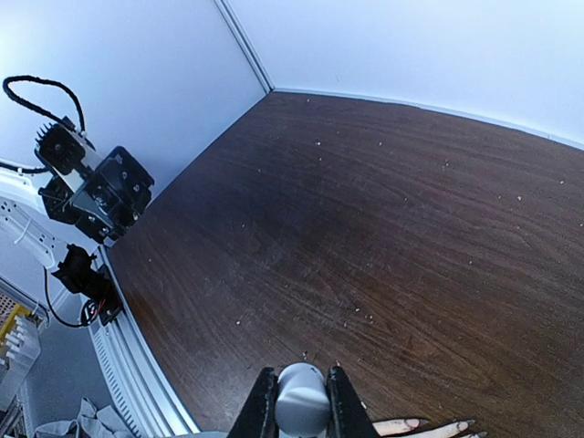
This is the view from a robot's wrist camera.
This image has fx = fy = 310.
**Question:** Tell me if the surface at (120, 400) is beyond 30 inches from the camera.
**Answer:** No

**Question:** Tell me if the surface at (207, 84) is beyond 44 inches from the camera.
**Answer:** No

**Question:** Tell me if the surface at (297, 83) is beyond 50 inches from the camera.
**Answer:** No

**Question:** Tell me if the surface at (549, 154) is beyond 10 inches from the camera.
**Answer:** Yes

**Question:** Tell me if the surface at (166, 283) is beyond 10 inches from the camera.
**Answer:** Yes

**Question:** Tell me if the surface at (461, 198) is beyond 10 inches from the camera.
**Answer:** Yes

